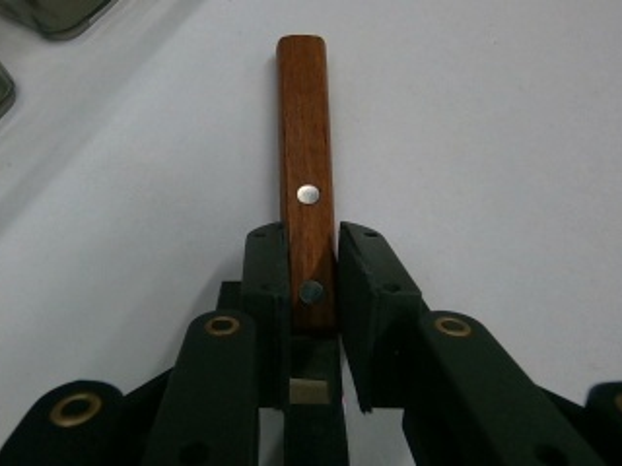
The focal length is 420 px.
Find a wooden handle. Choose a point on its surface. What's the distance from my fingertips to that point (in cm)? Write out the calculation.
Where the fingertips would meet: pixel (310, 260), depth: about 11.4 cm
Wooden handle: pixel (306, 175), depth: about 9.8 cm
Ahead = object depth - fingertip depth = 9.8 - 11.4 = -1.6 cm
Right of the fingertips: about -0.2 cm
Down from the fingertips: about -2.1 cm
Distance = sqrt(ahead^2 + right^2 + down^2) = sqrt((-1.6)^2 + (-0.2)^2 + (-2.1)^2) = 2.6 cm
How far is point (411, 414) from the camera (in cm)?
7.0
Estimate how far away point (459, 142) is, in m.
0.128
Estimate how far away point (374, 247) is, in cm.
8.5
